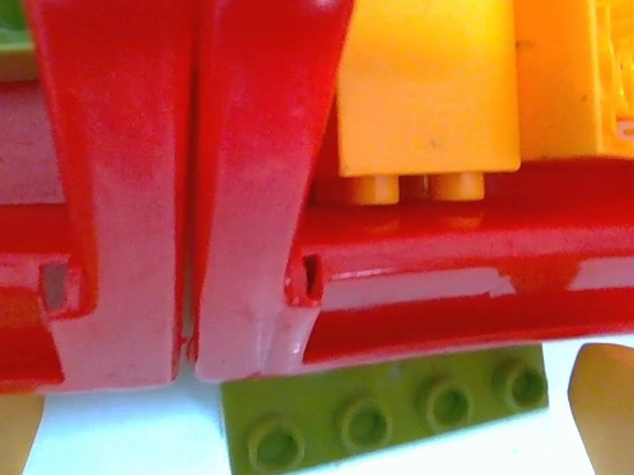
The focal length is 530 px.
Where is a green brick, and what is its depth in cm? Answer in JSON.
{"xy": [296, 423], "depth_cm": 9.0}
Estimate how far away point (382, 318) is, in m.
0.074
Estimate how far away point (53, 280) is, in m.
0.062
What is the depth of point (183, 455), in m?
0.107
